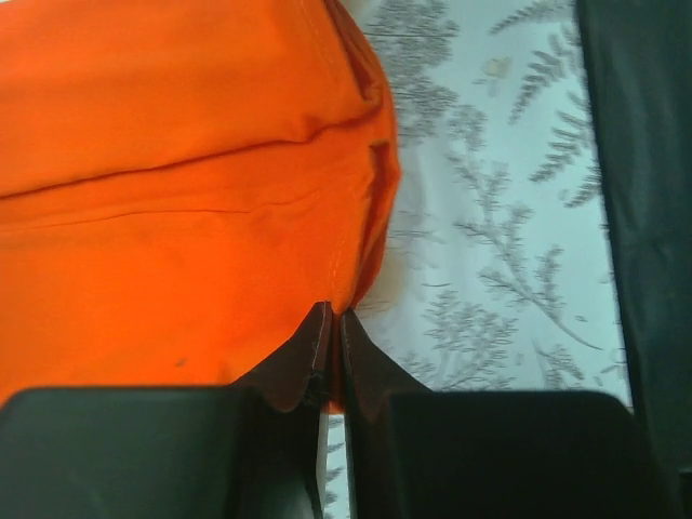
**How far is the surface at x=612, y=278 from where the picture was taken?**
Roughly 192 mm from the viewpoint.

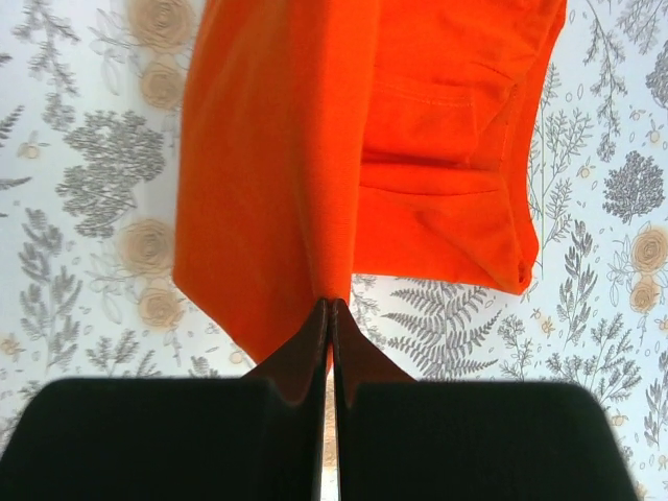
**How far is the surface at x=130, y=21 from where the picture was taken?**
Roughly 253 mm from the viewpoint.

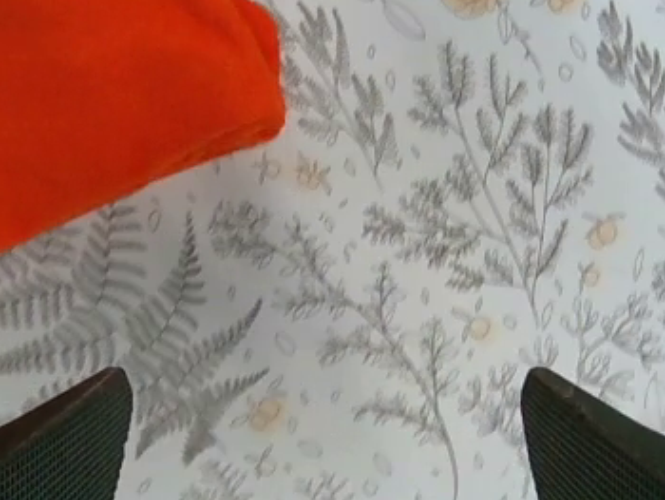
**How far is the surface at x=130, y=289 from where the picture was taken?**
Roughly 281 mm from the viewpoint.

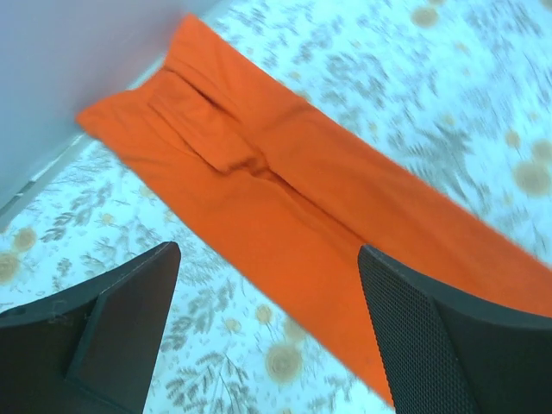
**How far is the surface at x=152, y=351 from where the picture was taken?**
Roughly 119 mm from the viewpoint.

